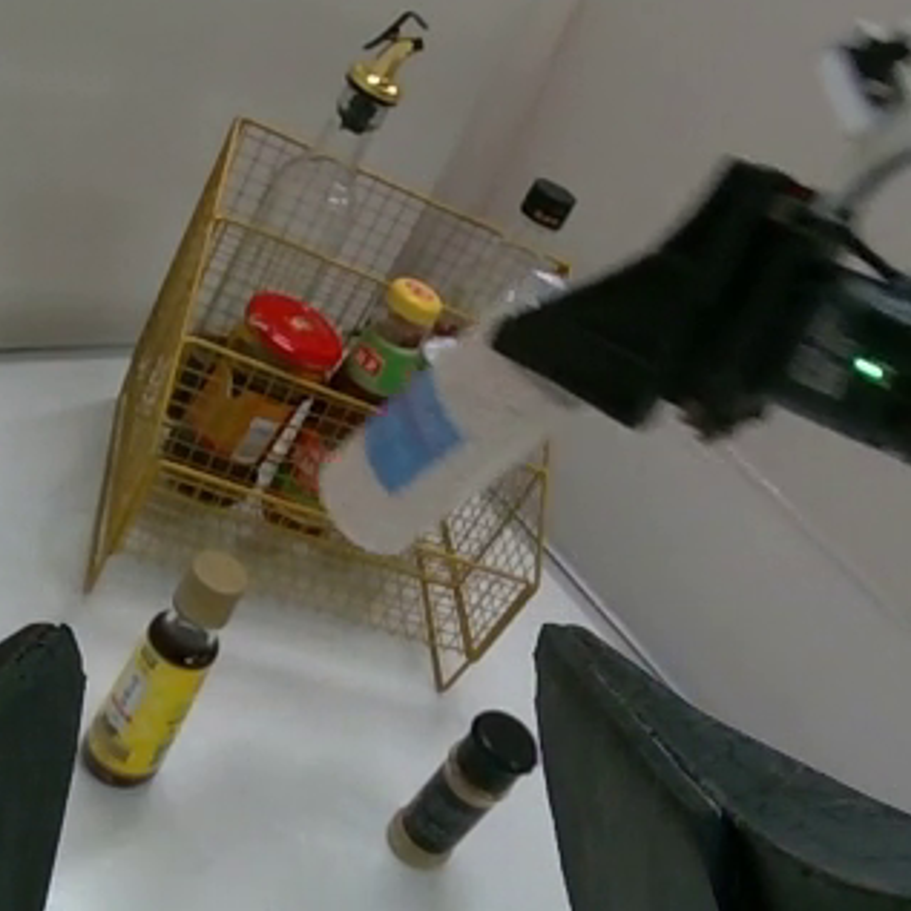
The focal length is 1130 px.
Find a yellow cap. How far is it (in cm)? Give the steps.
Pixel: (211, 587)
Endpoints: (193, 621), (229, 556)
Span in pixels = √((229 - 193)² + (621 - 556)²) = 74 px
Real span ≈ 3.5 cm
Depth = focal length · real span / span in pixels = 1130 · 3.5 / 74 = 53.4 cm
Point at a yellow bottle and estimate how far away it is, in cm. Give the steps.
Pixel: (127, 740)
Endpoints: (135, 651), (199, 685)
Span in pixels = √((199 - 135)² + (685 - 651)²) = 72 px
Real span ≈ 3.5 cm
Depth = focal length · real span / span in pixels = 1130 · 3.5 / 72 = 54.9 cm
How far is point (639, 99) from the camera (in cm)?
92.4
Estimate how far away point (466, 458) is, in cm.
49.6
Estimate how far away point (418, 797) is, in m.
0.641
